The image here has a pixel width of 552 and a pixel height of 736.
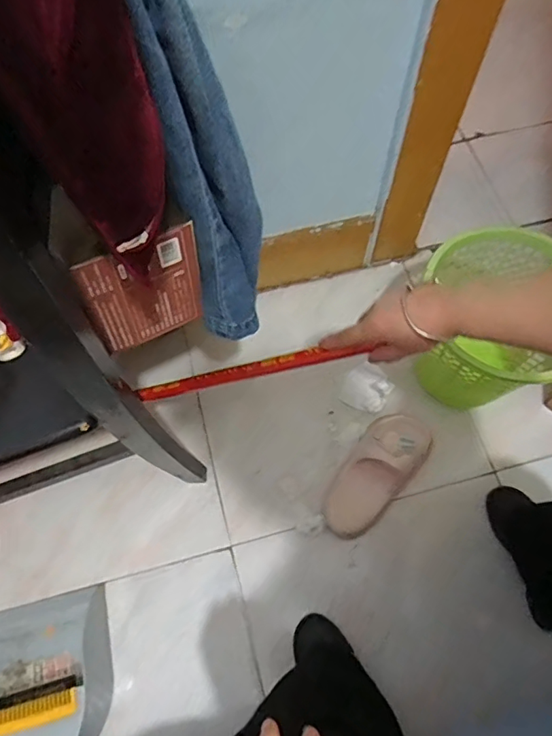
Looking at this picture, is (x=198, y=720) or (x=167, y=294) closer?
(x=167, y=294)

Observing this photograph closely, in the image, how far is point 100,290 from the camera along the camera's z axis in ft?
1.517

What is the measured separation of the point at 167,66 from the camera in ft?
1.174

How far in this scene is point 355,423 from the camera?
1.003 meters

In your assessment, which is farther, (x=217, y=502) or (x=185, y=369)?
(x=185, y=369)

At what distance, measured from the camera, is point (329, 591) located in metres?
0.858

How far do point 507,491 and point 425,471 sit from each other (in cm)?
14.8

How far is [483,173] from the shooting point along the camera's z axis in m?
1.439

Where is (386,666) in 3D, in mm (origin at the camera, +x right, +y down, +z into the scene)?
(173, 466, 790)

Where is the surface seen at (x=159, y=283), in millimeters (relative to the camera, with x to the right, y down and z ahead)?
(-115, -84, 499)

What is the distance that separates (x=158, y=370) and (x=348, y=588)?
1.851ft

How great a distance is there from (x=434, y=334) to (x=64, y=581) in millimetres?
798

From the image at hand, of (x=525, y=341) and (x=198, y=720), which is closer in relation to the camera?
(x=525, y=341)

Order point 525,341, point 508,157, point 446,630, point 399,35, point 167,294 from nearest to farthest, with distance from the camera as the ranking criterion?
point 525,341 → point 167,294 → point 399,35 → point 446,630 → point 508,157

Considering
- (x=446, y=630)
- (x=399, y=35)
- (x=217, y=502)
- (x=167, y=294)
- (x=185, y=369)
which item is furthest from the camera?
(x=185, y=369)

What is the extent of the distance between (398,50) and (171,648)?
39.85 inches

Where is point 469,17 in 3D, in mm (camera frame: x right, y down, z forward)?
(269, -488, 703)

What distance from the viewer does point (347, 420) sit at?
100.2 cm

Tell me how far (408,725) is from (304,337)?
70.9cm

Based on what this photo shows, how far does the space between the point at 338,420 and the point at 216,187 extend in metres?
0.622

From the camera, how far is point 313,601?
0.854 m

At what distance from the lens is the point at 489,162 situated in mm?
1395

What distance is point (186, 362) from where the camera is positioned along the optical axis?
1068 mm
